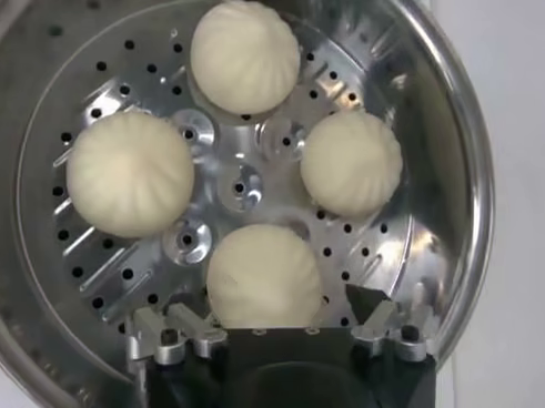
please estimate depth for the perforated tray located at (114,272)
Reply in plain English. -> Depth: 22.6 cm.
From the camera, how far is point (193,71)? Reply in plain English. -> Close to 24.2 cm.
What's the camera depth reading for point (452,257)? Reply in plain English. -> Somewhere near 23.3 cm.
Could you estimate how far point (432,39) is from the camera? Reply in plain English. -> 23.8 cm or so.
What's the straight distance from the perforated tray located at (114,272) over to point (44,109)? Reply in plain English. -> Straight line: 11.3 cm.
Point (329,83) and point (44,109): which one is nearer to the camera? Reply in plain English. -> Point (44,109).
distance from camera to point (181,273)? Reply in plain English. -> Around 23.8 cm.
